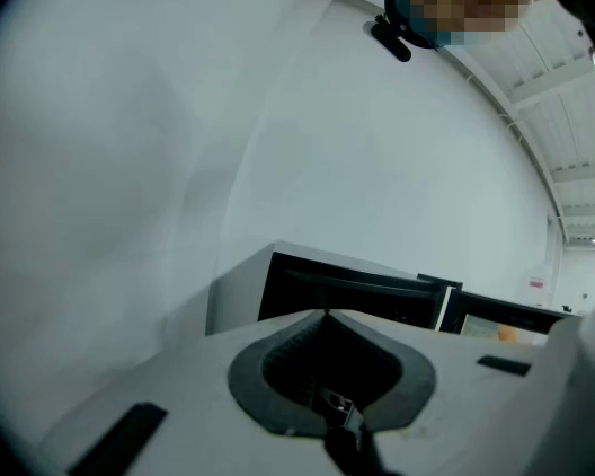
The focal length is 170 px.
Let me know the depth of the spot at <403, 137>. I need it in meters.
0.626 m
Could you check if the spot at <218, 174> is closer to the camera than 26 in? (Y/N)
Y
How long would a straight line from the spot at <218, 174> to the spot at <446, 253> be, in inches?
42.1 in
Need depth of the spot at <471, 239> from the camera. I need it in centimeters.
71.6 cm
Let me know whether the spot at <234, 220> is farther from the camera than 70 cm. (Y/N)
N
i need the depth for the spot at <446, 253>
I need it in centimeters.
68.2 cm
